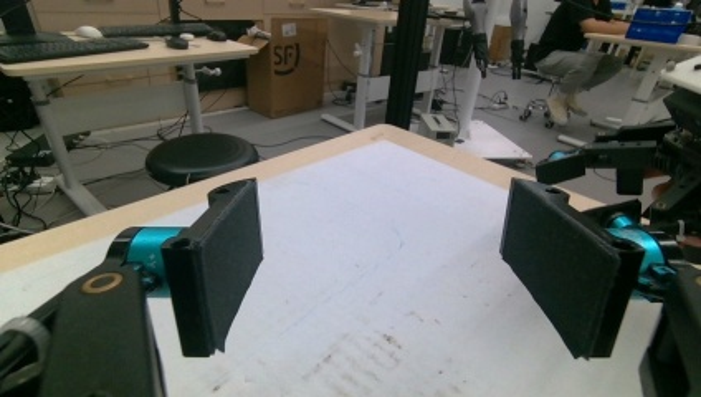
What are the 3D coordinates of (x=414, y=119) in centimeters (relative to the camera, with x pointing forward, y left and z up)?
(247.0, -43.7, 53.8)

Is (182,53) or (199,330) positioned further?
(182,53)

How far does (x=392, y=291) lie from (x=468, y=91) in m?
2.049

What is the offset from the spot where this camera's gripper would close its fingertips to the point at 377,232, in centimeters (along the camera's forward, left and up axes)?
(27.3, -2.0, -2.9)

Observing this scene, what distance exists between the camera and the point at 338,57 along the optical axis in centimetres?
290.0

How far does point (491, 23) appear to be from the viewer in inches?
74.39

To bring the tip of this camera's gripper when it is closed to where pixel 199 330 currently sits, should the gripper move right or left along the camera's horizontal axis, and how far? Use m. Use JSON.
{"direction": "left", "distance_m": 0.041}

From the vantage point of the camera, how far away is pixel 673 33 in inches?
76.72

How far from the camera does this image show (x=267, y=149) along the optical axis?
6.911 feet

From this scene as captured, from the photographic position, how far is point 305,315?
285mm

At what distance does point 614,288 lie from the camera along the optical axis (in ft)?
0.225

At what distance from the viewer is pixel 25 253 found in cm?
32.2

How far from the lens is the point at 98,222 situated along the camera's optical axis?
1.209 feet

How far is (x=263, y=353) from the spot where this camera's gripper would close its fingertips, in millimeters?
188

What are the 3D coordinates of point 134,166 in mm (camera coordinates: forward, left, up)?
(1813, 1097, 162)

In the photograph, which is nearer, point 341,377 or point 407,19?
point 341,377

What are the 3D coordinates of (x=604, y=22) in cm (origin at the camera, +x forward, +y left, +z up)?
(225.0, -160.4, 111.2)

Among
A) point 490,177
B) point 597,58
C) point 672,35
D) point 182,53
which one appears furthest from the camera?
point 597,58

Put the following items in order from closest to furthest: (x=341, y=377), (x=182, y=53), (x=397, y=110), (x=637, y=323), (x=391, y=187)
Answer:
(x=341, y=377) < (x=637, y=323) < (x=391, y=187) < (x=182, y=53) < (x=397, y=110)

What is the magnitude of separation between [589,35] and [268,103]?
2132 millimetres

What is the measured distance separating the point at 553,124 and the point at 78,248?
3.158m

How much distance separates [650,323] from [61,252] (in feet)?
1.720

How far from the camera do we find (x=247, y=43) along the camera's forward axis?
2.337 meters

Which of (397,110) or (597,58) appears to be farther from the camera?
(597,58)

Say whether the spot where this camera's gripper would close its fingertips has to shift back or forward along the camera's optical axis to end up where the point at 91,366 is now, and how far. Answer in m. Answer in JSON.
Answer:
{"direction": "back", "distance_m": 0.066}

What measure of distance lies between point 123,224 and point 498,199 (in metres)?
0.443

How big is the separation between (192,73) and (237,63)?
959 millimetres
